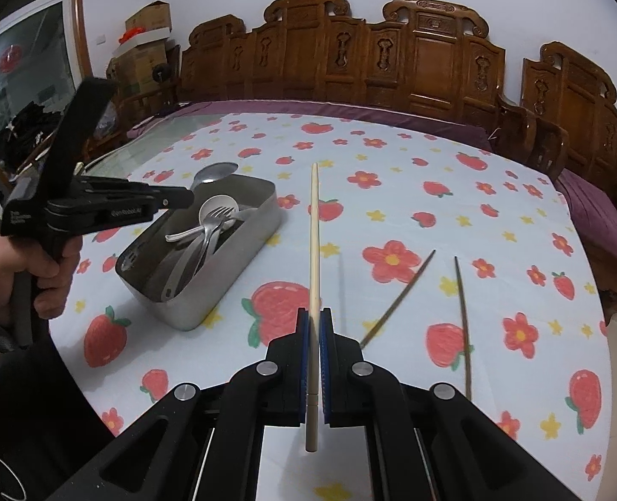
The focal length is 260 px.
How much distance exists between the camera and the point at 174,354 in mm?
225

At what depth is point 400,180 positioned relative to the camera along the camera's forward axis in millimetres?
422

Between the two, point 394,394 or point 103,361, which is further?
point 103,361

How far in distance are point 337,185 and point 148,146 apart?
672 mm

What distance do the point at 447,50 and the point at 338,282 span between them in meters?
1.28

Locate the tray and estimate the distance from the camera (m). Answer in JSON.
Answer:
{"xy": [247, 238], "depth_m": 0.287}

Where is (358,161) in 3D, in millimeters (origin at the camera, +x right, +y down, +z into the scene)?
(93, -168, 472)

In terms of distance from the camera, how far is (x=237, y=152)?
54.0cm

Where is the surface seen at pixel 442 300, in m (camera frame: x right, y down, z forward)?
(0.144, 0.053, 0.253)

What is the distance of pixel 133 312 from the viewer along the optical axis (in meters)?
0.26

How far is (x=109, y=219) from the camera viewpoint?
131 millimetres

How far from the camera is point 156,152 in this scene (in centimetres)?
63.2

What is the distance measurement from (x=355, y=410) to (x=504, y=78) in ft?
4.73

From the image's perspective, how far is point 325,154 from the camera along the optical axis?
1.641 feet

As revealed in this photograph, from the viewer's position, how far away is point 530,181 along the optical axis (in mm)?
432

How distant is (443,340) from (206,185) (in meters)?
0.36

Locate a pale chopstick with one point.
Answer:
(314,238)

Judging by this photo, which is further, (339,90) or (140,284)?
(339,90)

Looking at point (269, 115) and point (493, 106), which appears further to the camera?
point (493, 106)
